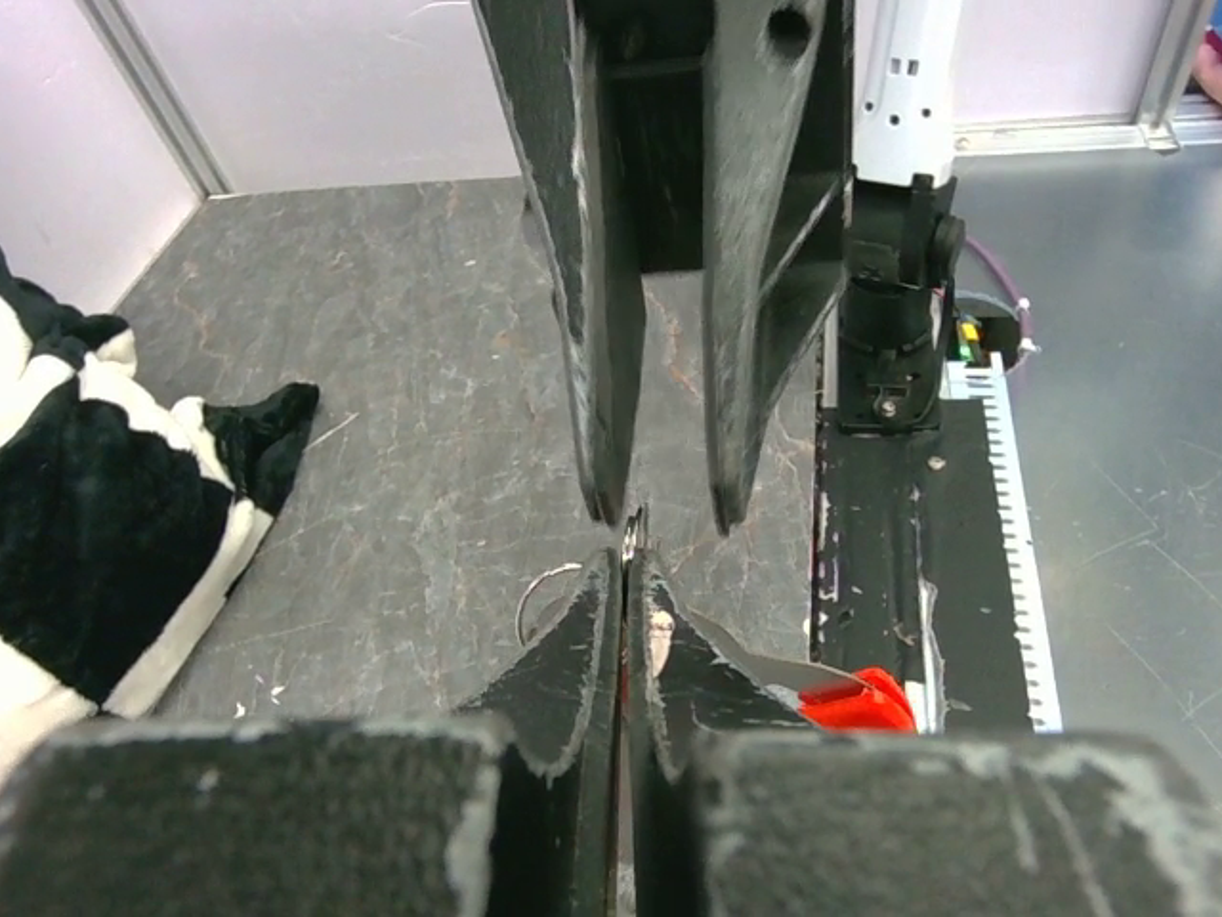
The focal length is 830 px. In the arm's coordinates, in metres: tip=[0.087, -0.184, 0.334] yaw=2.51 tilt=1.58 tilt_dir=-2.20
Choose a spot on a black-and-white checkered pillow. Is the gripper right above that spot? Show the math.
Black-and-white checkered pillow: at (46, 511)
Where the gripper would land: below the image
Error right in the image ≈ -0.360 m
Error up in the image ≈ 0.190 m
Image right, in the arm's axes = (cos(yaw), sin(yaw)) = (cos(2.51), sin(2.51)) = (-0.807, 0.590)
Image up, in the arm's axes = (-sin(yaw), cos(yaw)) = (-0.590, -0.807)
Move = error right × image right + error up × image up = -0.360 × (-0.807, 0.590) + 0.190 × (-0.590, -0.807) = (0.178, -0.366) m
Target = tip + move = (0.087, -0.184) + (0.178, -0.366) = (0.265, -0.550) m
Length of the move = √(0.178² + (-0.366)²) = 0.407 m
Lined up (within 0.02 m)? 0.407 ≥ 0.02, so no
